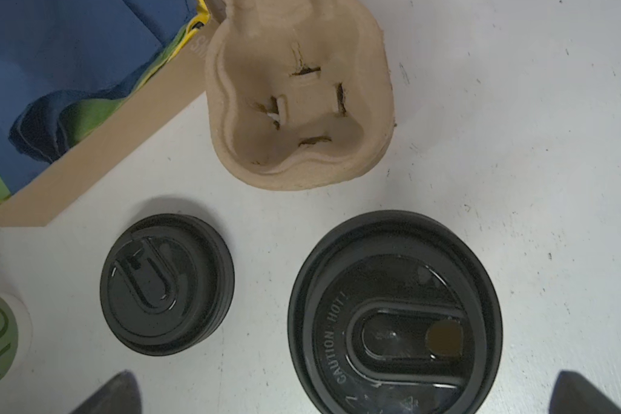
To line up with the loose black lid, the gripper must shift left.
